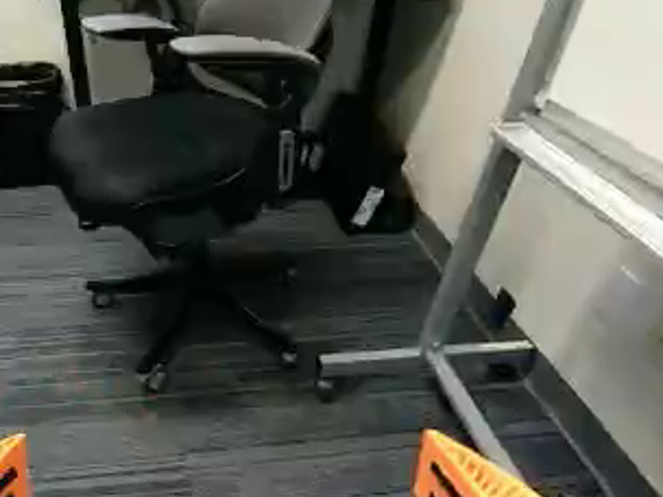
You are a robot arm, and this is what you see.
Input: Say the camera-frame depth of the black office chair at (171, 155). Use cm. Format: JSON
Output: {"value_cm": 102.9}
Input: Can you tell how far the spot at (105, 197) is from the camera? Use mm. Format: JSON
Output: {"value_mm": 921}
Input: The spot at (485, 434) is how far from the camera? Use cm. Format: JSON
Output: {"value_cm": 112.2}
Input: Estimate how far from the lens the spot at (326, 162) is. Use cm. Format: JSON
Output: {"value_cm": 218.4}
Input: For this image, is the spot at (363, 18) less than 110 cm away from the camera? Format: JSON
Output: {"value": false}
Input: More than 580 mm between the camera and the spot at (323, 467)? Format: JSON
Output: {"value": true}
